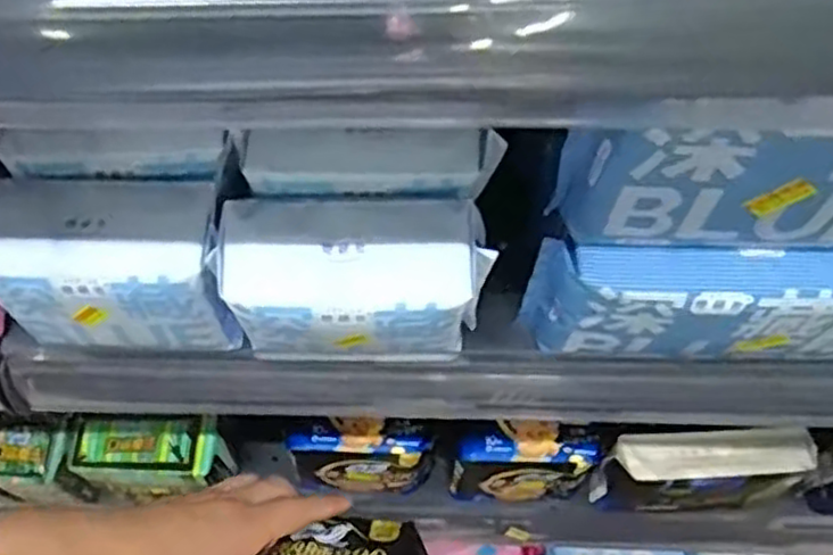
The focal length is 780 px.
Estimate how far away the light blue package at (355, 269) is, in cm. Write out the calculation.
Opposite edges: (216, 257), (495, 258)
Actual size ≈ 13.2 cm
Size in pixels = √((495 − 216)² + (258 − 257)²) = 279 px
Depth = focal length × actual size ÷ size in pixels = 780 × 13.2 ÷ 279 = 36.9 cm
